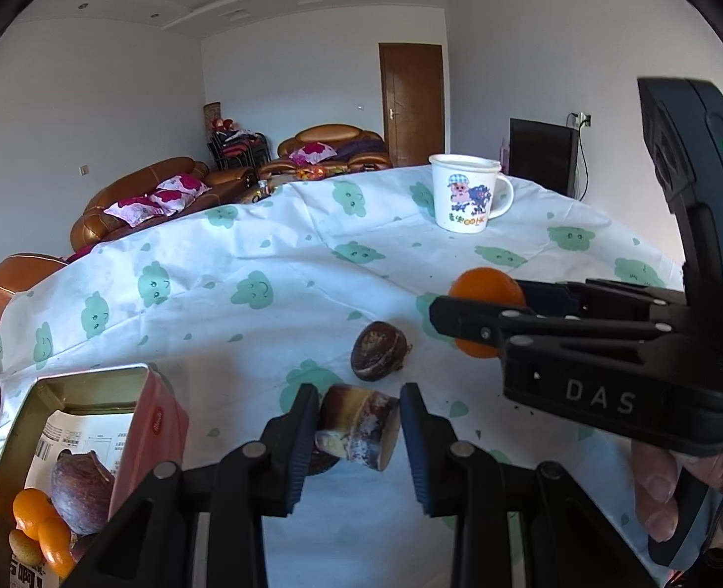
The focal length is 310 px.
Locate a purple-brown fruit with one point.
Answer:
(81, 492)

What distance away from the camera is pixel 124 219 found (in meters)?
1.760

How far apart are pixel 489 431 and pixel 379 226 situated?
32.0cm

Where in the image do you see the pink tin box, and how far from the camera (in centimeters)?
(151, 423), 12.2 centimeters

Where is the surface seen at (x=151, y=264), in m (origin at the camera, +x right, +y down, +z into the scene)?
(-0.255, -0.040, 0.305)

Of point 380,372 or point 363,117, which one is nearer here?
point 380,372

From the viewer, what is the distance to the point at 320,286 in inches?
11.25

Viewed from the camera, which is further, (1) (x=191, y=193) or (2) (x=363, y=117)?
(2) (x=363, y=117)

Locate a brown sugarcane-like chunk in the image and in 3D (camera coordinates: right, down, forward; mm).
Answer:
(359,426), at (-1, 50, 108)

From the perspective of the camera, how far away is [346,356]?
0.692 ft

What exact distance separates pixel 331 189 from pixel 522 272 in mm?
274

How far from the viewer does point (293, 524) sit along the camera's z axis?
0.112 m

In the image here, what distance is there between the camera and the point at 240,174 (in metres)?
3.113

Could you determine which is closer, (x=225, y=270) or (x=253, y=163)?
(x=225, y=270)

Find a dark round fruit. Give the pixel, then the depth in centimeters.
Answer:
(378, 351), 18.2 centimeters

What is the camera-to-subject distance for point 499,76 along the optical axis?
2117 mm

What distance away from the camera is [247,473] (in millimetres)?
62

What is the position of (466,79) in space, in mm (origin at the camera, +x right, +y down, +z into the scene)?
(1267, -2641, 2865)

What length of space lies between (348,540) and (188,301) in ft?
0.901

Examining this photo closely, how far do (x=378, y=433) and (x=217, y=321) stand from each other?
0.668 ft

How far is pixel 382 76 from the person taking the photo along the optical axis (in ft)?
11.245
